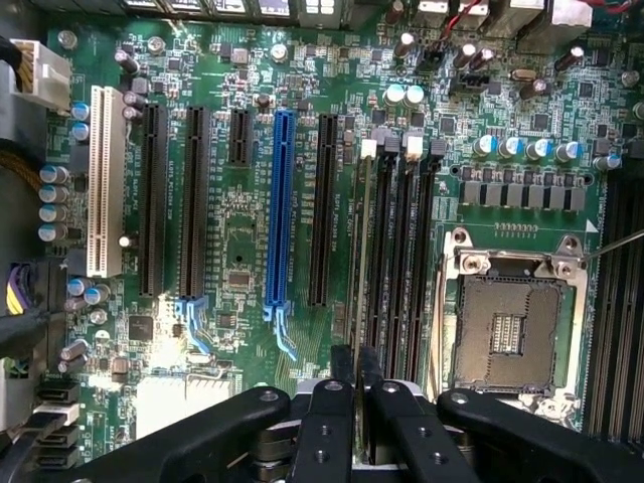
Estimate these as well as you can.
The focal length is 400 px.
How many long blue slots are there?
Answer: There is one long blue slot.
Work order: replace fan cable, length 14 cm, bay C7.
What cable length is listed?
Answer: 14 cm
Give the depth of the square processor socket at 513,327 relative to the camera.
Answer: I'd say 7.7 inches.
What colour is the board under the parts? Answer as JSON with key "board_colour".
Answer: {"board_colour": "green"}
Is the surface at 219,202 less than 10 inches out from the lens? Reply YES or NO.
Answer: YES.
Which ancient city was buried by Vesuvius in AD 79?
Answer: Pompeii
Which of the blue socket at 283,210 and the surface at 464,429 is the camera farther from?
Answer: I'd go with the blue socket at 283,210.
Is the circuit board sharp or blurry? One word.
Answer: Sharp
